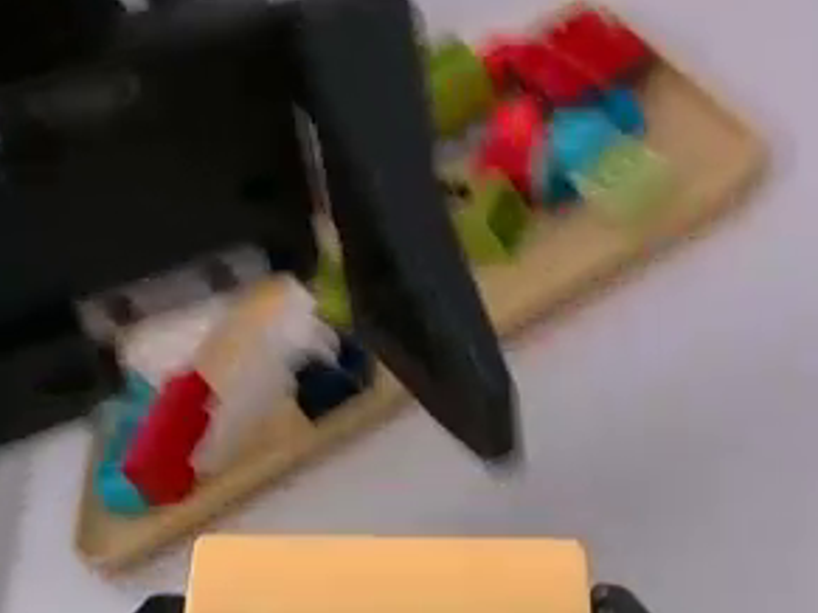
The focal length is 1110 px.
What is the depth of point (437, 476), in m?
0.45
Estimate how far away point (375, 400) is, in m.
0.50
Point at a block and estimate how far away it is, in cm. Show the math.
Pixel: (628, 181)
Edge pixels: (599, 210), (656, 152)
Span in the image = √((656 - 599)² + (210 - 152)²) = 81 px
Physical span ≈ 3.6 cm
Depth = focal length · physical span / span in the image = 1110 · 3.6 / 81 = 49.3 cm
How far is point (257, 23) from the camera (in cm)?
18.1
